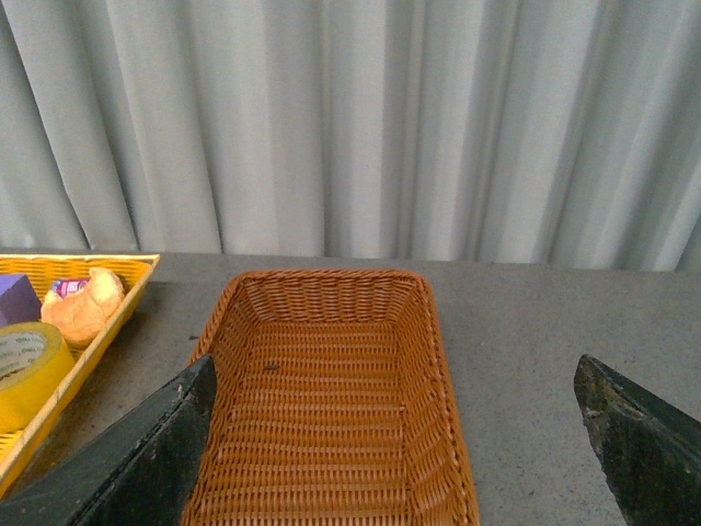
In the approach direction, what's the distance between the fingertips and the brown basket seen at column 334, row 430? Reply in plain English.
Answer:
Only counting the approach direction, the brown basket seen at column 334, row 430 is forward of the fingertip plane by 20.1 cm.
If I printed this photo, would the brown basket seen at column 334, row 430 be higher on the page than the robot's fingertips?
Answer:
No.
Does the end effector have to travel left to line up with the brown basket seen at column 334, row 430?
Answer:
Yes
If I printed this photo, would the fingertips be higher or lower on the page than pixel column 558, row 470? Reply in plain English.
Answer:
The fingertips are higher in the photo.
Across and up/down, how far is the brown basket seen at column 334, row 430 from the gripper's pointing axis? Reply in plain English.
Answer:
The alignment correction needed for the brown basket seen at column 334, row 430 in the gripper's frame is 2.4 cm to the left and 26.5 cm down.
